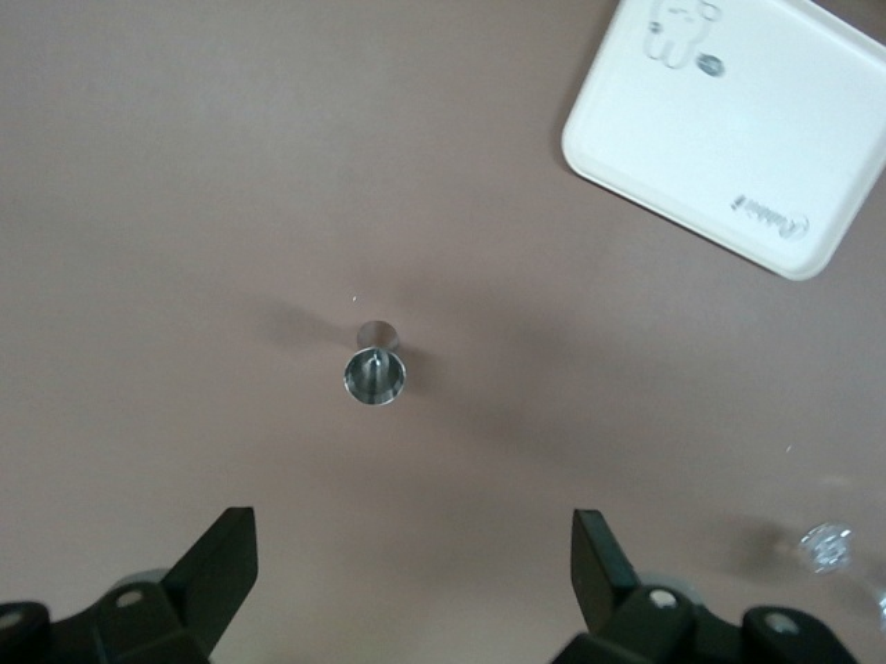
range to the jigger located at (375,371) from gripper tips:
26.8 cm
